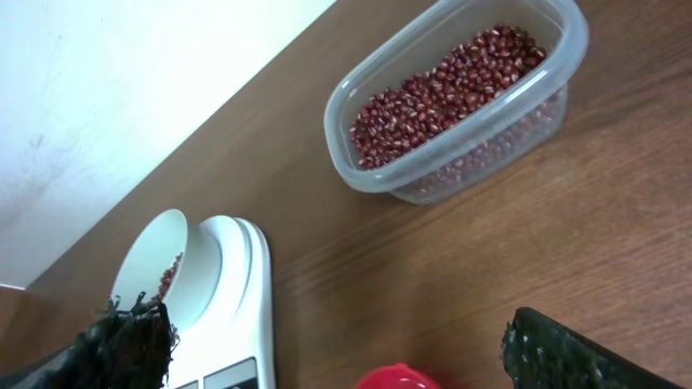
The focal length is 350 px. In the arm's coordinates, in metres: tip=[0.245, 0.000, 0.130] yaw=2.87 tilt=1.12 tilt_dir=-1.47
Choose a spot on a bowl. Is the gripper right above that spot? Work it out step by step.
Bowl: pixel (171, 238)
Going straight down, the gripper lands at: (499, 371)
Error right in the picture ≈ -0.284 m
Error up in the picture ≈ 0.134 m
Picture right, in the arm's axes = (cos(yaw), sin(yaw)) = (cos(2.87), sin(2.87)) = (-0.963, 0.268)
Picture up, in the arm's axes = (-sin(yaw), cos(yaw)) = (-0.268, -0.963)
Move = error right × picture right + error up × picture up = -0.284 × (-0.963, 0.268) + 0.134 × (-0.268, -0.963) = (0.238, -0.205) m
Goal = tip + move = (0.245, 0.000) + (0.238, -0.205) = (0.483, -0.205) m
Distance to move = √(0.238² + (-0.205)²) = 0.314 m
Lined up (within 0.02 m)? 0.314 ≥ 0.02, so no
